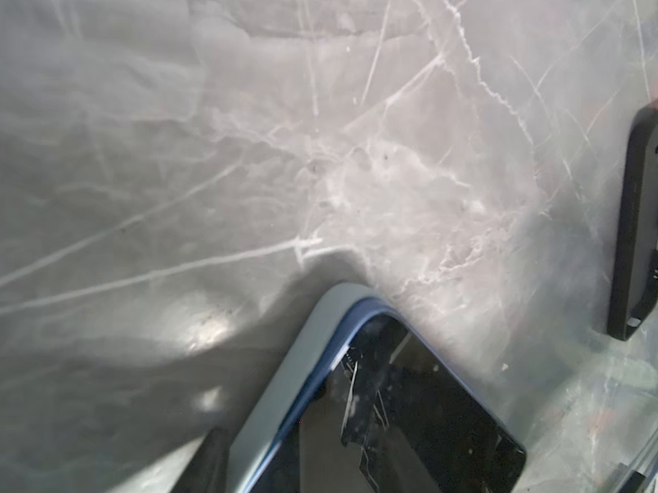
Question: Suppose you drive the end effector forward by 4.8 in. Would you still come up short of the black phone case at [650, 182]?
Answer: Yes

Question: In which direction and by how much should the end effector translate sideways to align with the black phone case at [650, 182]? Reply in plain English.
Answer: The left-right offset of the black phone case at [650, 182] with respect to the end effector is 233 mm to the right.

